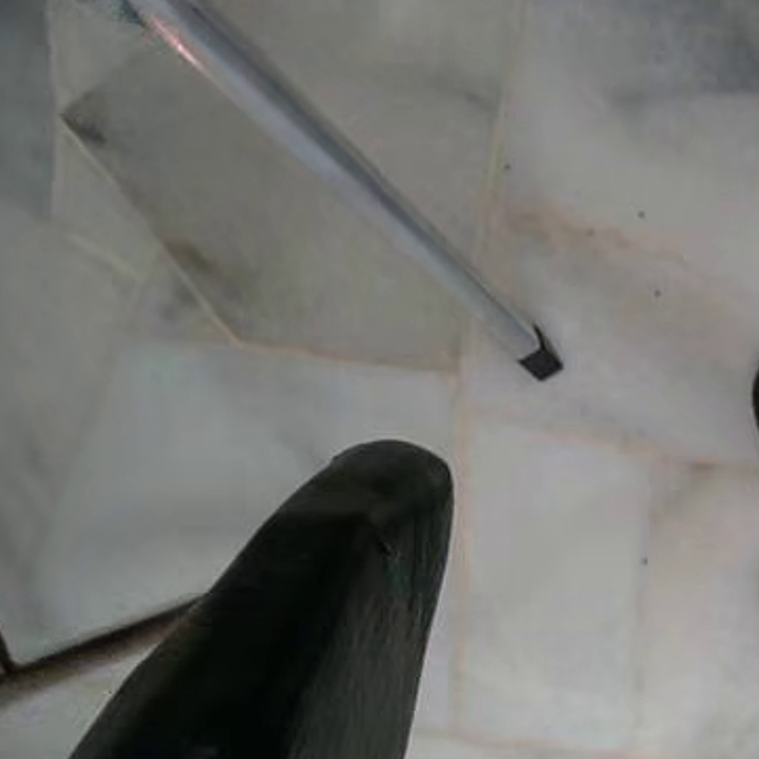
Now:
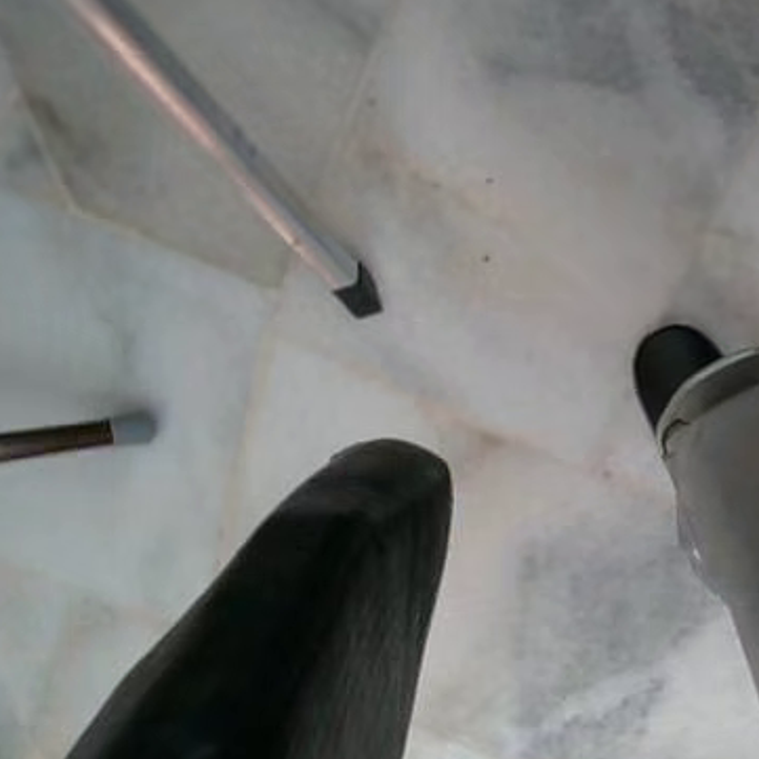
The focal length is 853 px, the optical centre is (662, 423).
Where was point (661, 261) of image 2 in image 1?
out of view
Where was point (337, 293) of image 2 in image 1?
[521, 361]
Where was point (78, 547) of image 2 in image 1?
hidden
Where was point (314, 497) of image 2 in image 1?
on the gripper
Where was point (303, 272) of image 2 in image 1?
[480, 348]
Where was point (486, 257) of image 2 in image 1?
[656, 290]
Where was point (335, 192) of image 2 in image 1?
[491, 263]
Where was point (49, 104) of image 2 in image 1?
[192, 248]
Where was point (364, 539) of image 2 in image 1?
on the gripper
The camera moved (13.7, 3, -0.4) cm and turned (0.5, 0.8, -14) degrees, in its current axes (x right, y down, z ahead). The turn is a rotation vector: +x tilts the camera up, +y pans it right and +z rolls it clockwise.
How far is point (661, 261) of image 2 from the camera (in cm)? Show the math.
In image 1: out of view, so can't triangulate
Depth by eye ≈ 61.3 cm
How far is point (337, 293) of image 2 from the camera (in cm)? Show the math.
In image 1: (521, 361)
Lens distortion: small
Without the rotation = (521, 361) rotated by (-0.5, -0.8, 14) degrees = (527, 335)
Disparity in x = 527 - 337 = 190 px
Pixels from centre = 527 - 662 = -135 px
Depth = (focal length · move right - pixels from centre · move ahead) / disparity = (853 · 13.7 - (-135) · (-0.4)) / 190 = (11686.1 - 54) / 190 = 11632.1 / 190 = 61.2 cm
